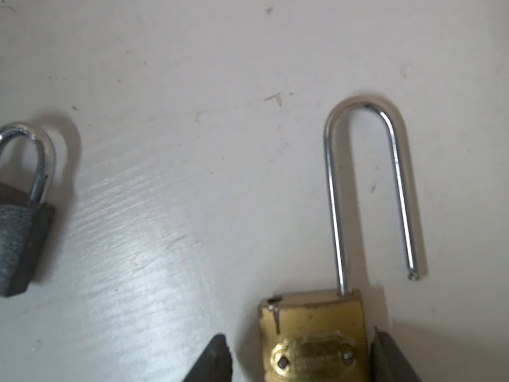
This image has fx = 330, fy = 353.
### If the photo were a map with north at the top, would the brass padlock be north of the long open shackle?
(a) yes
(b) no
b

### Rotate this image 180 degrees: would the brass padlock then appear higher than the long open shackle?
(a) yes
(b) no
a

